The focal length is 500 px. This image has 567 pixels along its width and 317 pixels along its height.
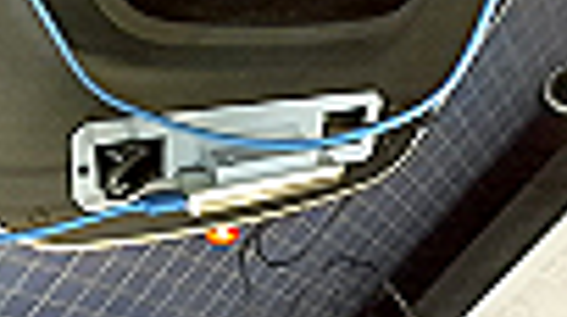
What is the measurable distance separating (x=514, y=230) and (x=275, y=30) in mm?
923

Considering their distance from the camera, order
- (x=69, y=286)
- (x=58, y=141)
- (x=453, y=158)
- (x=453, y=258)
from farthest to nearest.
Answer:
1. (x=453, y=258)
2. (x=453, y=158)
3. (x=69, y=286)
4. (x=58, y=141)

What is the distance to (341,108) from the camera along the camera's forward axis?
359 millimetres

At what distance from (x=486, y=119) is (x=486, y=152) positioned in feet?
0.34

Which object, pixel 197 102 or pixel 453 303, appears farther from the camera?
pixel 453 303

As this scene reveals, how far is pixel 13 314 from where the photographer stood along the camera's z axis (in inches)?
26.53

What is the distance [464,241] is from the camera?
1383 mm

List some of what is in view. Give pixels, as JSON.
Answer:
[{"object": "small orange lamp", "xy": [225, 236]}, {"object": "black bar", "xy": [491, 225]}, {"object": "pale recessed panel", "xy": [219, 152]}, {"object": "thin blue cable", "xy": [36, 2]}]

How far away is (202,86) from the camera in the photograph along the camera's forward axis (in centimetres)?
28.6

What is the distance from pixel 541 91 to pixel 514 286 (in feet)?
1.57

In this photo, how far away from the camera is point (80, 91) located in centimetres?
24.7

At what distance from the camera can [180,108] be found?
0.933 ft

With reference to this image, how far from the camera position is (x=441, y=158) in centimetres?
113.4

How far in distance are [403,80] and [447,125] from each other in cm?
74.1

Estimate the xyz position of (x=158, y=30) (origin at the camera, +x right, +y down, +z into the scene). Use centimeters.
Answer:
(-6.0, -6.1, 23.4)

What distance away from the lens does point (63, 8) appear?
0.731ft

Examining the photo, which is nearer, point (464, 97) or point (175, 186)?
point (175, 186)

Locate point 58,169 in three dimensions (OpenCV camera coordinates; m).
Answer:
(-0.121, 0.006, 0.256)
